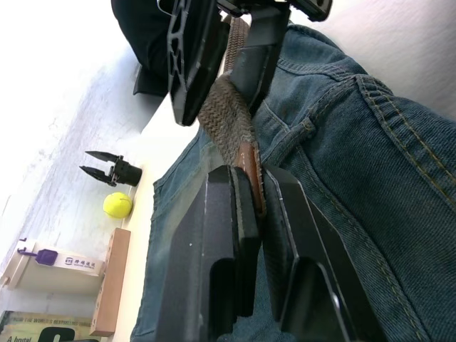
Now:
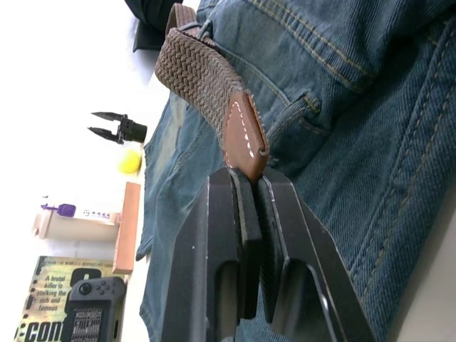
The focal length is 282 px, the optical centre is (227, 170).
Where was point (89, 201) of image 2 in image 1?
[72, 247]
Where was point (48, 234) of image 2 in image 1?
[20, 284]
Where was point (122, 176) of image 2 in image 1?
[110, 221]
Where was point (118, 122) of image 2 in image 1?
[112, 164]
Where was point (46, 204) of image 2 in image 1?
[24, 249]
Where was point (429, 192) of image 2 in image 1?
out of view
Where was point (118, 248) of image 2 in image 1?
[100, 304]
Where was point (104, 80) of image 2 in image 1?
[101, 119]
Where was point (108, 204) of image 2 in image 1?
[93, 252]
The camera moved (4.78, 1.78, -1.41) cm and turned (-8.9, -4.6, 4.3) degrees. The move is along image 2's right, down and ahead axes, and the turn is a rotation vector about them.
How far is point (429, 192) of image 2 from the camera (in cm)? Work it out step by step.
In image 1: out of view, so can't triangulate
Depth ≈ 9.2 cm
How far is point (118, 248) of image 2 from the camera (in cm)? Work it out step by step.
In image 1: (100, 304)
Lens distortion: small
With the camera's turn undone = (100, 304) rotated by (8.9, 4.6, -4.3) degrees = (141, 258)
Disparity in x = 141 − 118 = 23 px
Pixels from centre = 141 − 227 = -86 px
Depth = (focal length × move right − pixels from centre × move ahead) / disparity = (282 × 4.78 − (-86) × (-1.41)) / 23 = (1347.96 − 121.26) / 23 = 1226.7 / 23 = 53.3 cm
